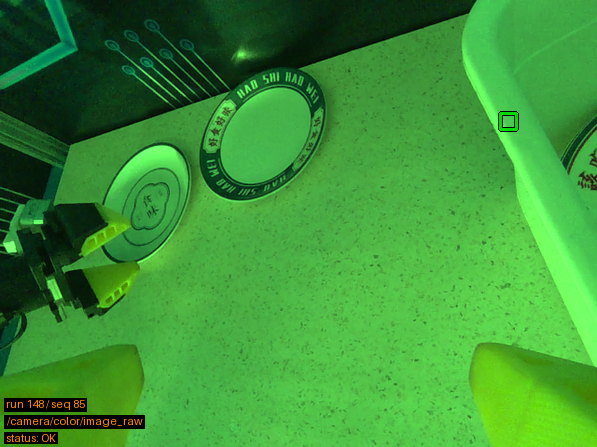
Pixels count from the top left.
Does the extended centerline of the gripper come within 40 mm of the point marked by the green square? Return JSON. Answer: {"answer": false}
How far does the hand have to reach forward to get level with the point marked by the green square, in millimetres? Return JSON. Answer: {"answer_mm": 80}
